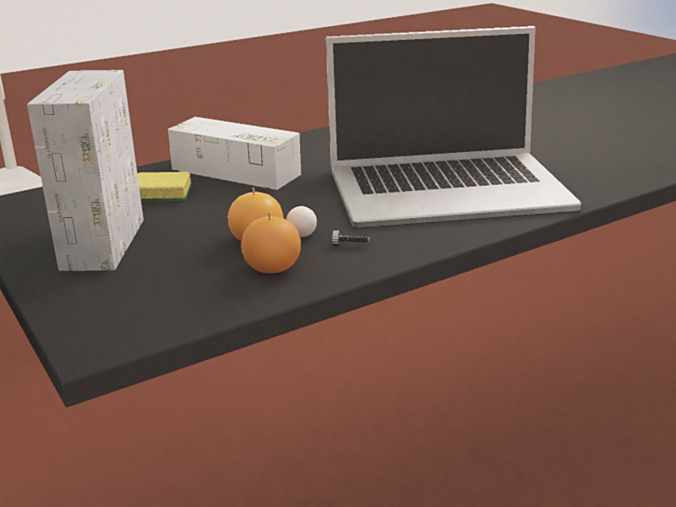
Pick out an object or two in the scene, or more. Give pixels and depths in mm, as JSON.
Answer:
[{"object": "box", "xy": [235, 152], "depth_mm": 1237}, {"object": "bolt", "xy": [346, 238], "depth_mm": 1048}]

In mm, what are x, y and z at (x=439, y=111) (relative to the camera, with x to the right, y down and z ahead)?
(157, -220, 1275)

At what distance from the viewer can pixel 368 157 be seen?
128.3cm

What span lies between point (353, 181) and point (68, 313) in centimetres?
47.9

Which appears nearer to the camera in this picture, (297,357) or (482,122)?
(482,122)

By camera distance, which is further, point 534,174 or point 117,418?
point 117,418

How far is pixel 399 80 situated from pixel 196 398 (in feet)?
3.675

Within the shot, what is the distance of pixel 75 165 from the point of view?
94.5 cm

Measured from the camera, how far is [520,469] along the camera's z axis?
1811 mm

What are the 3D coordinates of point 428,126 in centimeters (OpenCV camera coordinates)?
(14.1, -19.7, 128.0)

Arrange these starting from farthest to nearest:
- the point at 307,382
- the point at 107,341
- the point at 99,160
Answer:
the point at 307,382, the point at 99,160, the point at 107,341

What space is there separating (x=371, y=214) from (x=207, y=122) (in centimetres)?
35.3

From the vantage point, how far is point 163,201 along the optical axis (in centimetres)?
119.1

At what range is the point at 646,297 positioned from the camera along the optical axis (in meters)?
2.474

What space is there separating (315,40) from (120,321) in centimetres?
516.4

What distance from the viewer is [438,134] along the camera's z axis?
128.7cm

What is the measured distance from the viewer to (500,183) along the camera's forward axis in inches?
47.23

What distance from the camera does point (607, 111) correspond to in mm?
1547
